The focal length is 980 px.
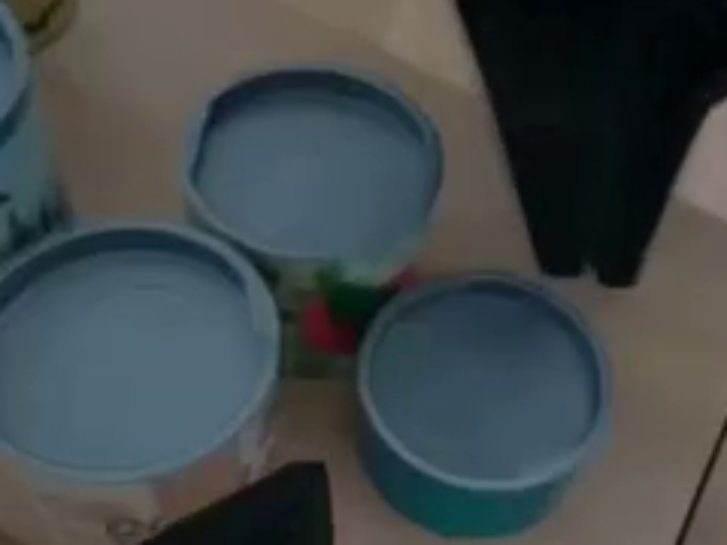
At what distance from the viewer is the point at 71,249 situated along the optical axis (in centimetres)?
24.3

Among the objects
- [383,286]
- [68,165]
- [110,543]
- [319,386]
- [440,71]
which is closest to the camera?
[110,543]

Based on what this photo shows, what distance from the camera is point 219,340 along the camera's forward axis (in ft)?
0.777

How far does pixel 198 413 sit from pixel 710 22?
16.8 centimetres

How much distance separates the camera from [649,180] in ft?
0.882

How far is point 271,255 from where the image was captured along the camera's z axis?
0.241 meters

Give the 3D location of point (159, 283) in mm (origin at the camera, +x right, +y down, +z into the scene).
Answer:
(-46, 3, 245)

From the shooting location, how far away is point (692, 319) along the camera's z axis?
0.321 m

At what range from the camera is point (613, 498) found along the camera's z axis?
0.281 m

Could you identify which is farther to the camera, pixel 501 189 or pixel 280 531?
pixel 501 189

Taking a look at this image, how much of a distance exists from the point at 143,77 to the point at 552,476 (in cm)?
20.5

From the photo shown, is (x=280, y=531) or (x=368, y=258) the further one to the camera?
(x=368, y=258)

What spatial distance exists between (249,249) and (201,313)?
0.73 inches

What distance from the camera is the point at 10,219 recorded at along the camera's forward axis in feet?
0.783

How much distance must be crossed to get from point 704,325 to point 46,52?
0.788 feet

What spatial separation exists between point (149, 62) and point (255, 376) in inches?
6.76

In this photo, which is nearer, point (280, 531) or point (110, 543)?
point (280, 531)

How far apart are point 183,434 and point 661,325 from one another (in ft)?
0.556

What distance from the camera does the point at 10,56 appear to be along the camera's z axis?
0.238 meters

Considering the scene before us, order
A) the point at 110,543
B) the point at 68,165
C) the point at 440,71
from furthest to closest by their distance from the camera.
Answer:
the point at 440,71, the point at 68,165, the point at 110,543

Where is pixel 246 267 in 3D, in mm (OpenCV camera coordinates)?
(-26, -1, 238)

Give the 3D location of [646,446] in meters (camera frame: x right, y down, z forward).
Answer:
(0.087, 0.054, 0.291)

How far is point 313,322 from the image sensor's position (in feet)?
0.856
